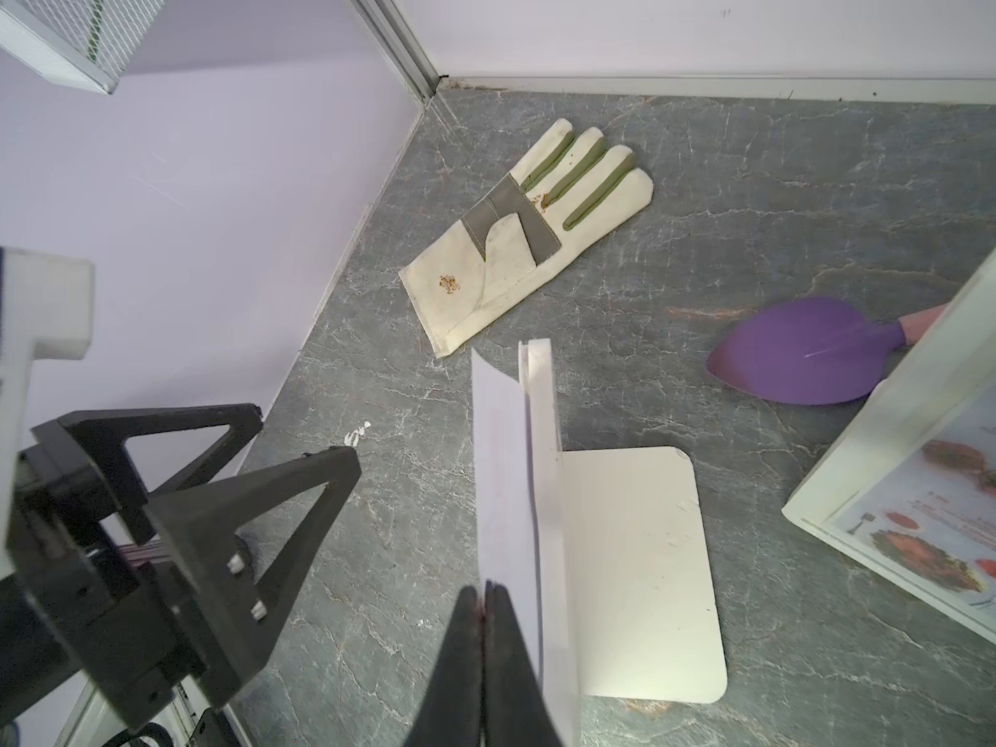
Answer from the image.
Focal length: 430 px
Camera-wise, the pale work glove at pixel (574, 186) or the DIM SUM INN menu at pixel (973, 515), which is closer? DIM SUM INN menu
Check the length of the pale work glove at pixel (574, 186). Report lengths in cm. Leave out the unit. 25.2
